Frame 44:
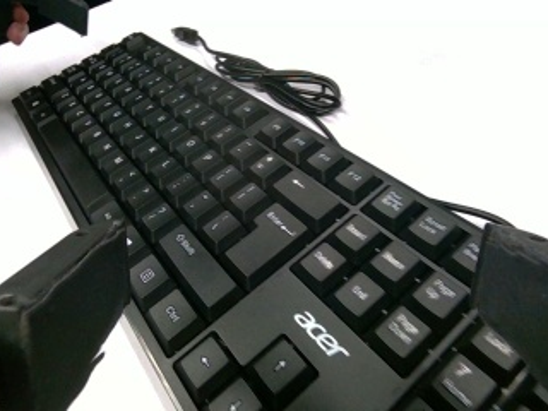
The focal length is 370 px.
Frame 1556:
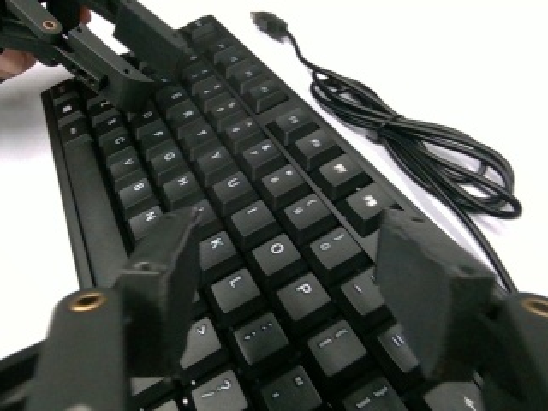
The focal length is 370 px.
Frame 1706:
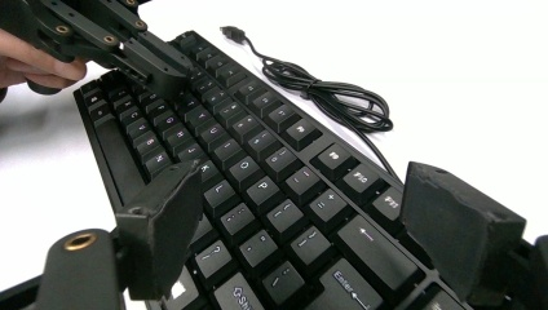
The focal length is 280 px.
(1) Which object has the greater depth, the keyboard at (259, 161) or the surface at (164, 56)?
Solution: The surface at (164, 56)
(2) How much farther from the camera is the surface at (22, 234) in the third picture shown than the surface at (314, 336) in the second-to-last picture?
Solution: 2.4 in
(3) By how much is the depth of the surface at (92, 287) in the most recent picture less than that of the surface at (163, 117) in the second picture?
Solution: 6.0 in
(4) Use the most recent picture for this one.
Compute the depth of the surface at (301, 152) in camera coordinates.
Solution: Approximately 6.4 in
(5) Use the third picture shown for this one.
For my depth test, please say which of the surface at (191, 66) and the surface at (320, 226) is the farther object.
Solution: The surface at (191, 66)
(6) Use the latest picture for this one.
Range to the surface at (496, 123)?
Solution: Approximately 6.8 in
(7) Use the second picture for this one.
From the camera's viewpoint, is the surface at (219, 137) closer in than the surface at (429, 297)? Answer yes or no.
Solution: No
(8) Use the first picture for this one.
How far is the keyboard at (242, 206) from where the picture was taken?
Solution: Approximately 6.8 in
